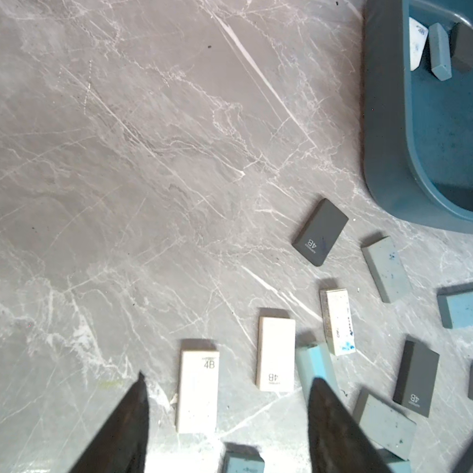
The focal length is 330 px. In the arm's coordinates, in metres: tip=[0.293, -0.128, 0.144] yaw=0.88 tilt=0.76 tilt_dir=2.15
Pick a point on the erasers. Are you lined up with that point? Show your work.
Erasers: pixel (197, 391)
Spot straight below the gripper: (177, 342)
Offset right in the image ≈ 0.012 m
Offset up in the image ≈ -0.026 m
Image right, in the arm's axes = (cos(yaw), sin(yaw)) = (cos(0.88), sin(0.88)) = (0.637, 0.771)
Image up, in the arm's axes = (-sin(yaw), cos(yaw)) = (-0.771, 0.637)
Move = offset right × image right + offset up × image up = 0.012 × (0.637, 0.771) + (-0.026) × (-0.771, 0.637) = (0.028, -0.007) m
Goal = tip + move = (0.293, -0.128) + (0.028, -0.007) = (0.321, -0.135) m
Length of the move = √(0.028² + (-0.007)²) = 0.029 m
Lined up (within 0.02 m)? 0.029 ≥ 0.02, so no
